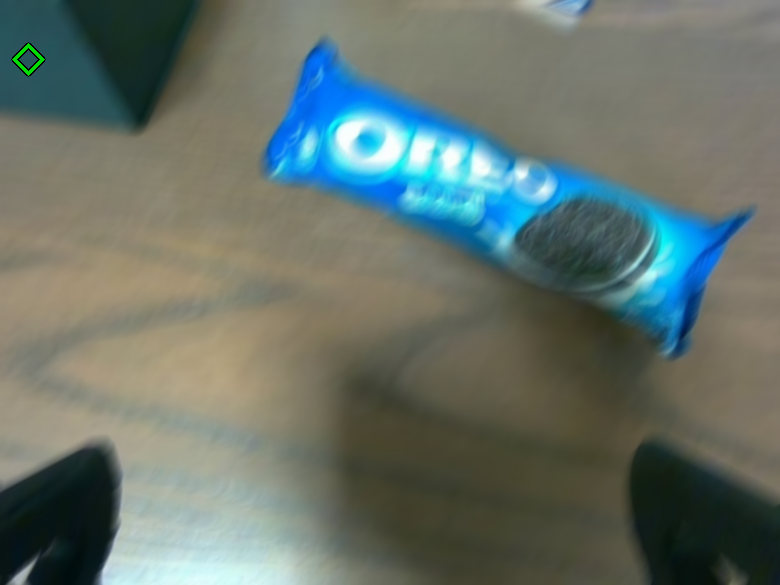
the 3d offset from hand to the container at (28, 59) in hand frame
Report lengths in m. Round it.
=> 0.14 m left, 0.07 m up, 0.17 m forward
